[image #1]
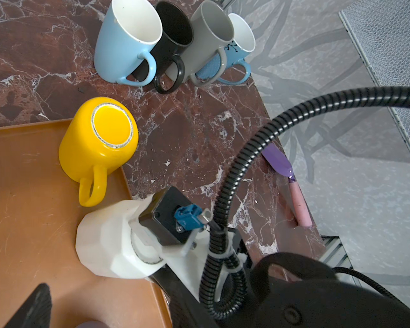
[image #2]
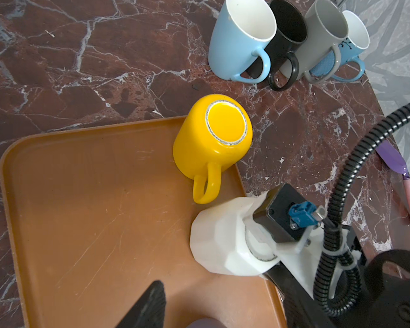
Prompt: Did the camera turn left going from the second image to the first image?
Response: no

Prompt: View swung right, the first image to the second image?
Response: no

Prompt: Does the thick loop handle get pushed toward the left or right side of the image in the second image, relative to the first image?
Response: right

